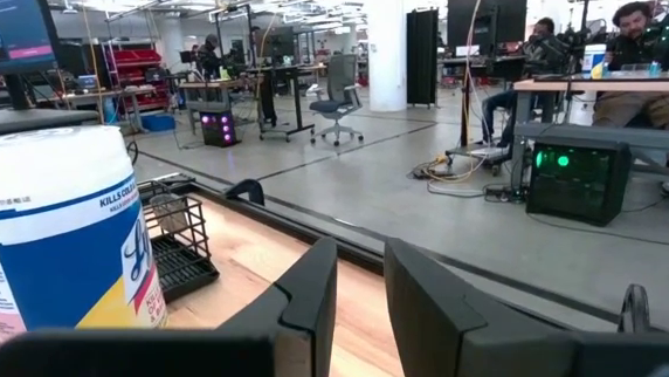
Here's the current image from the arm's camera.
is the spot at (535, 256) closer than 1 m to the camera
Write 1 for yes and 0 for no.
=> 0
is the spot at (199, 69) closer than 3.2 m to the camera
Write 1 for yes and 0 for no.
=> 0
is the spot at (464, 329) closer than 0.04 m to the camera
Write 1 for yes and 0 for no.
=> 0
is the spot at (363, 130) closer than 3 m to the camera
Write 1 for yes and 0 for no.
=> 0
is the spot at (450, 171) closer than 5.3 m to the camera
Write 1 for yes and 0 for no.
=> 1
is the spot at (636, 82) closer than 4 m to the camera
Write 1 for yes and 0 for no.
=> 1
